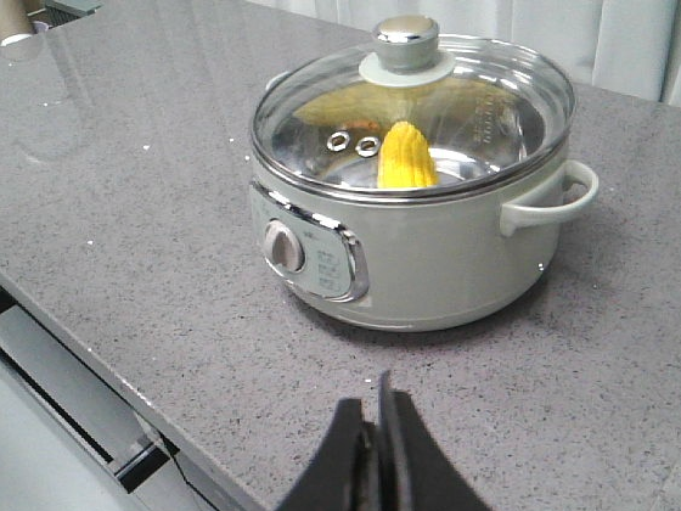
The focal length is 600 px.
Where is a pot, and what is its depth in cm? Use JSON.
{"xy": [429, 252], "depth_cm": 38.6}
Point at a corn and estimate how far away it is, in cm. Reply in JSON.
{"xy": [407, 167], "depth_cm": 47.6}
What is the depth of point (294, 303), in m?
0.50
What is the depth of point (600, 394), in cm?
41.2
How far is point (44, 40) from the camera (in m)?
1.02
